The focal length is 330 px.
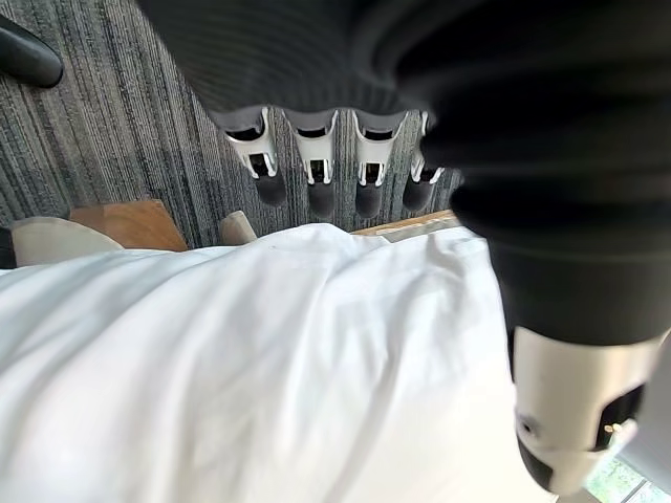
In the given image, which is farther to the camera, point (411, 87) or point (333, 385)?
point (333, 385)

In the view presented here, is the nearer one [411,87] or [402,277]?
[411,87]

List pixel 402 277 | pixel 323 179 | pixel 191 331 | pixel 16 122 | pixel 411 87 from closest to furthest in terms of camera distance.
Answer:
1. pixel 411 87
2. pixel 323 179
3. pixel 191 331
4. pixel 402 277
5. pixel 16 122

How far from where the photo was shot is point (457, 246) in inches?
15.19

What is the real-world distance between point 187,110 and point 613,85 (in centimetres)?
67.4

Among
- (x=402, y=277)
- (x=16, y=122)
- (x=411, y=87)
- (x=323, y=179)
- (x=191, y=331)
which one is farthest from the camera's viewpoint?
(x=16, y=122)

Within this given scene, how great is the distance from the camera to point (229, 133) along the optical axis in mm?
122

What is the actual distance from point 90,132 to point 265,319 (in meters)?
0.529

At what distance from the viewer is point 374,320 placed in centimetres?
28.0

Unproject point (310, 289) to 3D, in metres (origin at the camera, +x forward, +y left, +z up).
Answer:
(0.279, 0.027, -0.017)

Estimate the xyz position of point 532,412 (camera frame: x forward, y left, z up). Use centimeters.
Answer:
(7.5, -4.3, -3.3)

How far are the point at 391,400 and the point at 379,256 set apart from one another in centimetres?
15.7

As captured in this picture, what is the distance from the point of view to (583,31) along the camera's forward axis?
0.040 metres

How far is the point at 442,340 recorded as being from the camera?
0.281 metres

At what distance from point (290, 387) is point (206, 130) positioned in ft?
1.839

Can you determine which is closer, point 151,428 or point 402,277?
point 151,428

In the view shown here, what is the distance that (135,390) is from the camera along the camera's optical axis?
0.198 meters

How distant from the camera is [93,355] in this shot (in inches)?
7.96

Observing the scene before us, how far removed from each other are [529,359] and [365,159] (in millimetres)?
109

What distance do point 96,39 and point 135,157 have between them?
17.5cm

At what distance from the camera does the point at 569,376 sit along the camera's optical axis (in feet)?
0.214

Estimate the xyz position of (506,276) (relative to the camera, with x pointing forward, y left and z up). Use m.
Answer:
(0.067, -0.033, -0.001)

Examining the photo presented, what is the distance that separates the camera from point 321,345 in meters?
0.246
